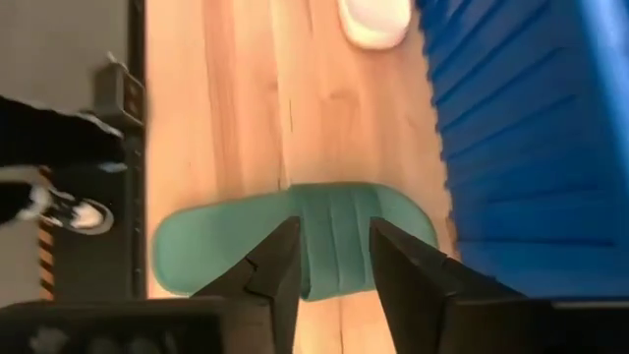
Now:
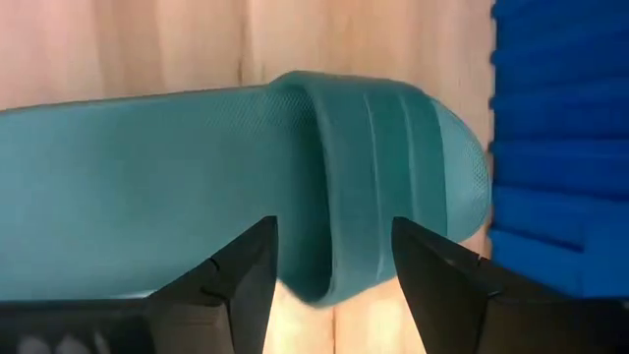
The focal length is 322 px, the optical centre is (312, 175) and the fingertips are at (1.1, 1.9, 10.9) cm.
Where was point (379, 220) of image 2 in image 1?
[338, 258]
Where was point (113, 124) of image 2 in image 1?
[221, 211]
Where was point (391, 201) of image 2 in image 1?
[346, 244]
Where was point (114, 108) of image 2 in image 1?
[222, 204]
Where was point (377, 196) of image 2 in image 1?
[336, 245]
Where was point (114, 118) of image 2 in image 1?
[221, 208]
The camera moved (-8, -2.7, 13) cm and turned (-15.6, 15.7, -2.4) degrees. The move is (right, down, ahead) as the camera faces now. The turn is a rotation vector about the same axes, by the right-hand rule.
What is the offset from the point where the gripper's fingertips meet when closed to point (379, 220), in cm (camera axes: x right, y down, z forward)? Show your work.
Same point in image 1: (338, 258)
Lens distortion: small
Corrected for the turn = (338, 258) rotated by (15.6, -15.7, 2.4) degrees = (247, 168)
Disparity in x = 247 - 379 = -132 px
Pixels from centre = 247 - 312 = -65 px
Depth = (focal length * move right - pixels from centre * move ahead) / disparity = (322 * (-8) - (-65) * 13) / (-132) = (-2576 - (-845)) / (-132) = -1731 / (-132) = 13.1 cm
Right of the camera = (x - centre x) * depth / focal length = (379 - 312) * 13.1 / 322 = 2.7 cm
Down from the camera = (y - centre y) * depth / focal length = (220 - 175) * 13.1 / 322 = 1.8 cm
From the fingertips = (right, down, depth) - fingertips = (2.7, 1.8, 13.1) - (1.1, 1.9, 10.9) = (1.6, -0.1, 2.2) cm
Between the fingers? no
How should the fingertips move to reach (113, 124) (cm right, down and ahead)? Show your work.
Same point in image 1: (221, 211)
Lens distortion: small
Corrected for the turn = (221, 211) rotated by (15.6, -15.7, 2.4) degrees = (113, 115)
Disparity in y = 115 - 124 = -9 px, too small to triangulate
Depth ≈ 12.5 cm
Right of the camera = (x - centre x) * depth / focal length = (113 - 312) * 12.5 / 322 = -7.7 cm
Down from the camera = (y - centre y) * depth / focal length = (124 - 175) * 12.5 / 322 = -2.0 cm
From the fingertips = (right, down, depth) - fingertips = (-7.7, -2.0, 12.5) - (1.1, 1.9, 10.9) = (-8.8, -3.9, 1.6) cm
Between the fingers? no
